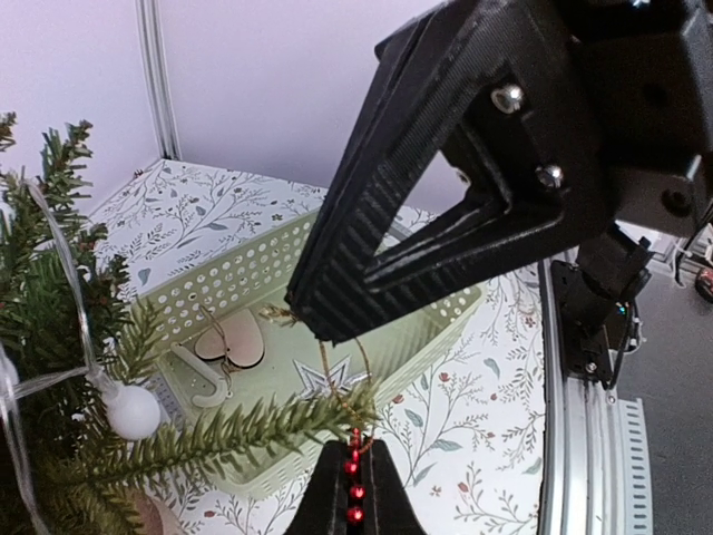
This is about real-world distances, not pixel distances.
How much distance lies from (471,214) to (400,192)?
35 mm

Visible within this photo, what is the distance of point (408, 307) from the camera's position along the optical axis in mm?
85

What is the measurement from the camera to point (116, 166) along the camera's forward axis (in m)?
0.595

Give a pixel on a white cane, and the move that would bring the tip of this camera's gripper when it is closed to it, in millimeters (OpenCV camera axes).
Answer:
(214, 377), offset (-136, 61, 251)

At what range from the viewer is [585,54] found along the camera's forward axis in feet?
0.201

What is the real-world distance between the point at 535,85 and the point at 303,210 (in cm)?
51.8

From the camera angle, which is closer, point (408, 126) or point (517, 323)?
point (408, 126)

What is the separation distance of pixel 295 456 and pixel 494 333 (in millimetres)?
275

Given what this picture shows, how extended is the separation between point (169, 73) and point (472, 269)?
74.6 centimetres

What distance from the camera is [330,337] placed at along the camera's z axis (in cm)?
8.4

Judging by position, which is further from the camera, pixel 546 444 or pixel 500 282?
pixel 500 282

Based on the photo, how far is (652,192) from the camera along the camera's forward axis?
67 mm

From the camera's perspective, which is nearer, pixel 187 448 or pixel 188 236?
pixel 187 448

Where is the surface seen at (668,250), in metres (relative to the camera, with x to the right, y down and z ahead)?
(0.583, -0.022, 0.534)

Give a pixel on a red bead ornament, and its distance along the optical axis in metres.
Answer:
(354, 490), 0.068 metres

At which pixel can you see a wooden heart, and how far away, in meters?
(228,341), 0.377 meters

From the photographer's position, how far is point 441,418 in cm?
33.9

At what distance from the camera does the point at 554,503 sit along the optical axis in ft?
0.884

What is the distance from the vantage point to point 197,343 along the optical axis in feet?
1.219

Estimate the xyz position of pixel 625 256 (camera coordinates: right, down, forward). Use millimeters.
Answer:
(284, -6, 326)
